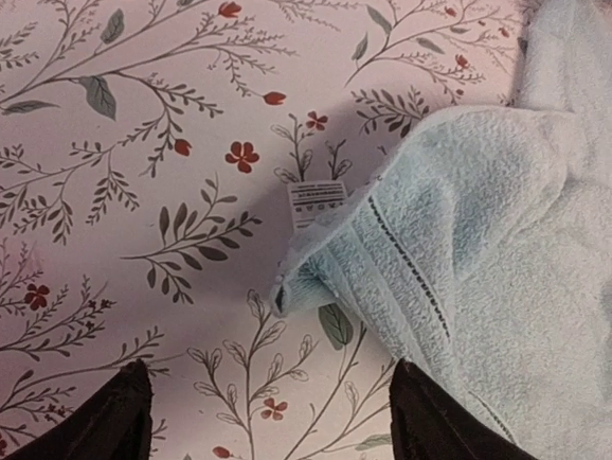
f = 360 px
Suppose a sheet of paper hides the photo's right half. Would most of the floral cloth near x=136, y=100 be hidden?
No.
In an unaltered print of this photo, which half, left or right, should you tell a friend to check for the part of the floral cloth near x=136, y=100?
Left.
